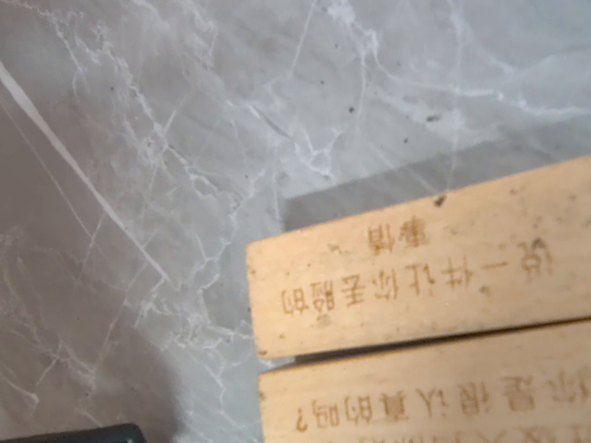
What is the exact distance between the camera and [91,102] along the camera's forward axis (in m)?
0.164

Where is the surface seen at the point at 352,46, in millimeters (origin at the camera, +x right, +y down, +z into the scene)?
(15, -39, 110)

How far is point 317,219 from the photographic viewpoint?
0.365 feet

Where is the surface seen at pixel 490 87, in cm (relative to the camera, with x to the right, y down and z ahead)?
(4.1, -2.7, 8.9)

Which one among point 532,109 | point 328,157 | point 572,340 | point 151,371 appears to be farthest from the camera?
point 151,371

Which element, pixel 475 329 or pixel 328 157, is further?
pixel 328 157

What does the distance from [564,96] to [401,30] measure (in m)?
0.040

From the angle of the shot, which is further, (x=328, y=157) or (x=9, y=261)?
(x=9, y=261)

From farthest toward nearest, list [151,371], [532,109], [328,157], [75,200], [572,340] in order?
1. [75,200]
2. [151,371]
3. [328,157]
4. [532,109]
5. [572,340]

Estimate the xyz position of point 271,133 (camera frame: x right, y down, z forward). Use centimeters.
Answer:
(-0.5, -2.1, 12.2)

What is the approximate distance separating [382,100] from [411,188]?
2.1 centimetres

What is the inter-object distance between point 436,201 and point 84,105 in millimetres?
128

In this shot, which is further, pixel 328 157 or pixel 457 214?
pixel 328 157

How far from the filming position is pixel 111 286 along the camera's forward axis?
0.152 m

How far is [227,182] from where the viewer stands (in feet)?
0.422

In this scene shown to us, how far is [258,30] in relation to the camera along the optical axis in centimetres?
12.7

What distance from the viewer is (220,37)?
134 mm

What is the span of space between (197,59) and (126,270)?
6.1 centimetres

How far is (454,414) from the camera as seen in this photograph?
7.4cm

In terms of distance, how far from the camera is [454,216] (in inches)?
3.04

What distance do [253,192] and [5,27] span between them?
127mm

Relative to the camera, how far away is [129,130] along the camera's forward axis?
0.499 feet
